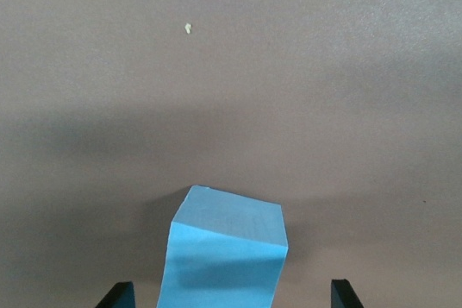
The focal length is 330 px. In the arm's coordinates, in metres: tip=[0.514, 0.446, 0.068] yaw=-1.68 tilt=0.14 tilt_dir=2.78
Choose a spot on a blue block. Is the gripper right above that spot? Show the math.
Blue block: at (223, 260)
Going straight down, the gripper lands at: (234, 281)
Error right in the picture ~ -0.005 m
Error up in the picture ~ 0.011 m
Picture right, in the arm's axes = (cos(yaw), sin(yaw)) = (cos(-1.68), sin(-1.68)) = (-0.109, -0.994)
Picture up, in the arm's axes = (-sin(yaw), cos(yaw)) = (0.994, -0.109)
Move = error right * picture right + error up * picture up = -0.005 * (-0.109, -0.994) + 0.011 * (0.994, -0.109) = (0.011, 0.004) m
New position = tip + move = (0.514, 0.446) + (0.011, 0.004) = (0.525, 0.450) m
Distance to move = sqrt(0.011**2 + 0.004**2) = 0.012 m
Lined up (within 0.02 m)? 0.012 < 0.02, so yes
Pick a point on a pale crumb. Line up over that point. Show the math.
Pale crumb: at (187, 28)
Going straight down, the gripper lands at: (234, 281)
Error right in the picture ~ -0.029 m
Error up in the picture ~ 0.129 m
Picture right, in the arm's axes = (cos(yaw), sin(yaw)) = (cos(-1.68), sin(-1.68)) = (-0.109, -0.994)
Picture up, in the arm's axes = (-sin(yaw), cos(yaw)) = (0.994, -0.109)
Move = error right * picture right + error up * picture up = -0.029 * (-0.109, -0.994) + 0.129 * (0.994, -0.109) = (0.131, 0.015) m
New position = tip + move = (0.514, 0.446) + (0.131, 0.015) = (0.645, 0.461) m
Distance to move = sqrt(0.131**2 + 0.015**2) = 0.132 m
Lined up before moving (within 0.02 m)? 0.132 >= 0.02, so no
